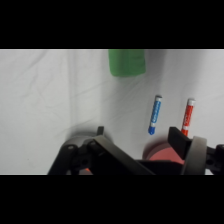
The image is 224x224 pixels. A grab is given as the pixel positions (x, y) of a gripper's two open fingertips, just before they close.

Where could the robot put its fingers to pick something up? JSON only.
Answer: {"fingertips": [[147, 115], [161, 117]]}

